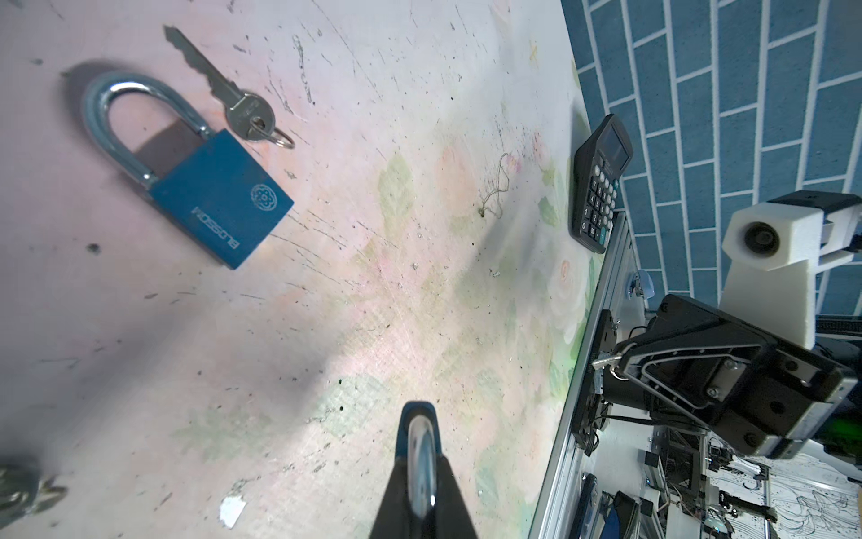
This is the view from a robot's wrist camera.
(1) With axes x right, y down, z forward, give the vector in centimetres that goes from the camera to the thin key blade.
Solution: -8.0, -7.9, 12.4
(2) so where's the blue padlock relative to the camera? x, y, z please, in centimetres, axes x right, y down, z forward.
Solution: -7.4, -3.4, 11.3
